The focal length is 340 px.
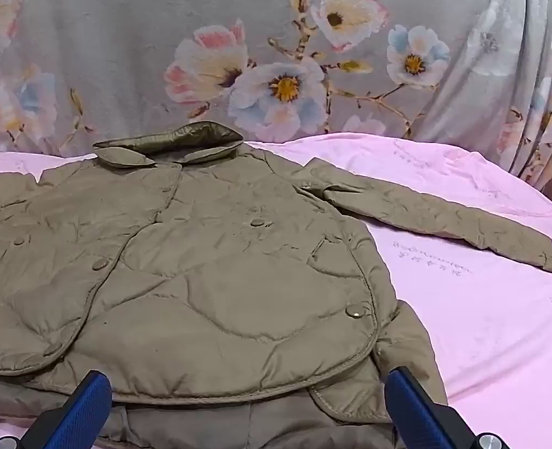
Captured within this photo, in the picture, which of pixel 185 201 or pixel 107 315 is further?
pixel 185 201

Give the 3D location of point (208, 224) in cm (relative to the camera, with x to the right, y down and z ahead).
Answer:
(-6.4, 0.0, 32.2)

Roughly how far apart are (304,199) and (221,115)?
40.4 cm

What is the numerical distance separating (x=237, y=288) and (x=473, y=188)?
669mm

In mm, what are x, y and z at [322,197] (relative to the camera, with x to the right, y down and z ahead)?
(64, -38, 463)

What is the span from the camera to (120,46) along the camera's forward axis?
593mm

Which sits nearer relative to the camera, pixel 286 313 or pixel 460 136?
pixel 286 313

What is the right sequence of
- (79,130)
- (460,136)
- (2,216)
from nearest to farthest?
(2,216), (79,130), (460,136)

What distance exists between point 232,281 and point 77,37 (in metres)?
0.684

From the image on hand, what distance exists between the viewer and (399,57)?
2.221 ft

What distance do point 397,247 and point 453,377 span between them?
0.196 m

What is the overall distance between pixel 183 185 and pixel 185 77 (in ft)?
1.047

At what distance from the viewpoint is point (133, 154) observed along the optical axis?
1.802 feet

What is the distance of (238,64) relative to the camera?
66.7 centimetres

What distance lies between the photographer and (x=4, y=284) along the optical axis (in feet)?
0.738

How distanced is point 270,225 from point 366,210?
16.2cm

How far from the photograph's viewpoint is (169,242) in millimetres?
270

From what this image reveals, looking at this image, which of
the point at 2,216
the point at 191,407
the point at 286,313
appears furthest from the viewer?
the point at 2,216

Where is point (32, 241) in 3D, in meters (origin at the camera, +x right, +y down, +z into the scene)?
(-0.267, 0.008, 0.303)

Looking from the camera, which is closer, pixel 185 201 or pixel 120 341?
pixel 120 341

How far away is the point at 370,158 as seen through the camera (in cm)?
71.4

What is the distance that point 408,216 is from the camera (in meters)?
0.446

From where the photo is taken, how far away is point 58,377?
142 millimetres
